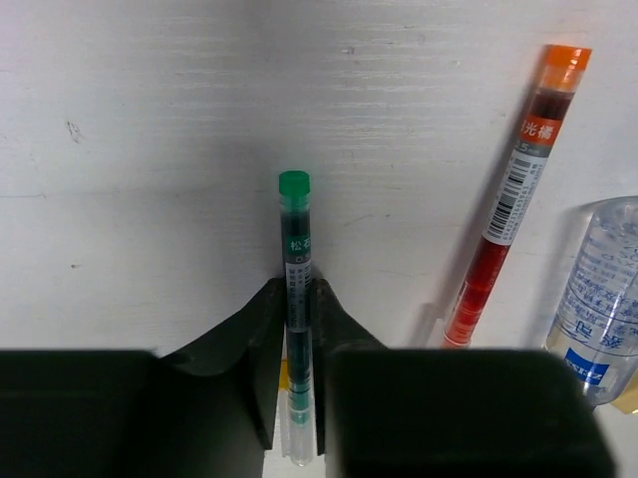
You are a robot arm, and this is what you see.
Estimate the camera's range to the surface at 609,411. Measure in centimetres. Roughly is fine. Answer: 23cm.
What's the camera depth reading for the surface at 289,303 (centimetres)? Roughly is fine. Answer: 14cm.
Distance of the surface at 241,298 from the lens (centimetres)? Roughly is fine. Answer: 15cm.
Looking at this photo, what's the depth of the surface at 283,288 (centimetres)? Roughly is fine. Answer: 14cm.
